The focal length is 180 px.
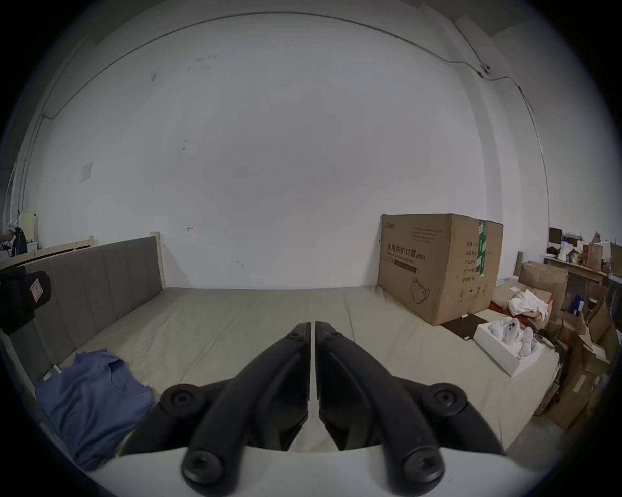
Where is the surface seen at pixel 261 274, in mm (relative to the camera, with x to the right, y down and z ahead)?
(-307, 162, 1115)

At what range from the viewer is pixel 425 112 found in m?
1.075

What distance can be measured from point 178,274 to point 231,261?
415mm

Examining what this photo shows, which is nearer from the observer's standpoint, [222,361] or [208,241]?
[222,361]

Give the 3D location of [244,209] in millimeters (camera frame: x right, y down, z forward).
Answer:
(-396, -236, 1042)

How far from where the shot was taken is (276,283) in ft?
3.724

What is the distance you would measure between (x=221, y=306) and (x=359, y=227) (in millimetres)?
939

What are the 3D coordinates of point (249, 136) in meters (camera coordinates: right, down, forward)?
(-0.380, -0.702, 0.972)

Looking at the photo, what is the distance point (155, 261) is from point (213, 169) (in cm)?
69.6

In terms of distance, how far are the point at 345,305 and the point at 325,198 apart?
638mm

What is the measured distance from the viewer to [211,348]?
508mm

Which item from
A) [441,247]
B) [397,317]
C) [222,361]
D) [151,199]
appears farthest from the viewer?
[151,199]

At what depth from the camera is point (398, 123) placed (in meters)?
1.071

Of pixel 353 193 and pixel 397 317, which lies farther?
pixel 353 193

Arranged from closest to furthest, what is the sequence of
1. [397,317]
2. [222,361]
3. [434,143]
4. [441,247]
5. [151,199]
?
[222,361], [441,247], [397,317], [151,199], [434,143]

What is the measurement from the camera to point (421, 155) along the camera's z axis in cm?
113.2

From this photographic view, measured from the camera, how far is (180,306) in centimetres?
76.7

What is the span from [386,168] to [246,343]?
1280 millimetres

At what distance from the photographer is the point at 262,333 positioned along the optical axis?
2.105 ft

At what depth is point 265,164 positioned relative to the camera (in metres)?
1.017

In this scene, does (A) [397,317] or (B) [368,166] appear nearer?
(A) [397,317]

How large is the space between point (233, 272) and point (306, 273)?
46.5cm

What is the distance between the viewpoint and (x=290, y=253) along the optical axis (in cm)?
112.1
